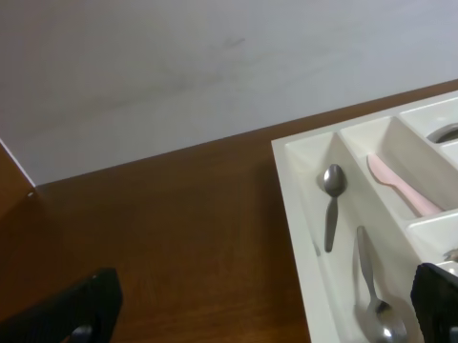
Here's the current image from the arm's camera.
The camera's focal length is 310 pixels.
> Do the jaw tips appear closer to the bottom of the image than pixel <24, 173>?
Yes.
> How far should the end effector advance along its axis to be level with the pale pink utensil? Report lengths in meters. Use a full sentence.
The approach depth from the fingertips to the pale pink utensil is about 0.265 m.
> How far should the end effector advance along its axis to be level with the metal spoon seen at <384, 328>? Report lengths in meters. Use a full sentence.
The approach depth from the fingertips to the metal spoon seen at <384, 328> is about 0.087 m.
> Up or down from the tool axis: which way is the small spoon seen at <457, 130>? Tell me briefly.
The gripper should go down.
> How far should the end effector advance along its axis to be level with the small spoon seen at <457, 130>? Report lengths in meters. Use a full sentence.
The approach depth from the fingertips to the small spoon seen at <457, 130> is about 0.323 m.
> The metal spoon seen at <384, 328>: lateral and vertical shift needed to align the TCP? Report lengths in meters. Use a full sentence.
To point right at the metal spoon seen at <384, 328>, I need to shift 0.088 m to the right and 0.137 m down.
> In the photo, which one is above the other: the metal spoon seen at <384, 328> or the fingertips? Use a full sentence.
In the photo, the fingertips are above the metal spoon seen at <384, 328>.
